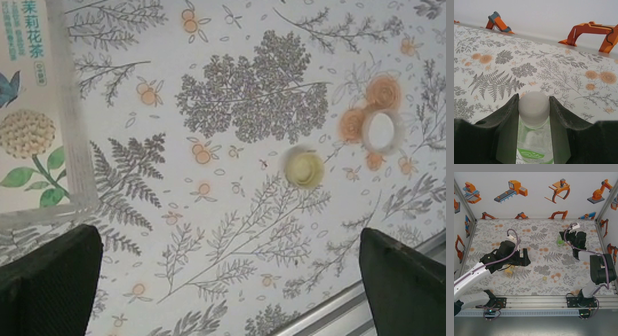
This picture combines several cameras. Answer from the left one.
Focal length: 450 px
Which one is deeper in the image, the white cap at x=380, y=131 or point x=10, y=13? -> The white cap at x=380, y=131 sits farther back.
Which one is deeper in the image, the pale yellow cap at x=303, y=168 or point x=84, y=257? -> The pale yellow cap at x=303, y=168 sits farther back.
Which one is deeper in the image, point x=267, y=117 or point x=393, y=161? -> Point x=393, y=161 sits farther back.
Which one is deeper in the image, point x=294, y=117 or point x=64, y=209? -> Point x=294, y=117 sits farther back.
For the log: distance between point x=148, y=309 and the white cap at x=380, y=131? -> It's about 24.7 cm.
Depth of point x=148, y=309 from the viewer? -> 33.4 cm, roughly.
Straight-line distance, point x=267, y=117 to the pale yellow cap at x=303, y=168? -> Close to 5.4 cm.
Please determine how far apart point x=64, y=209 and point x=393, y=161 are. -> I get 29.9 cm.
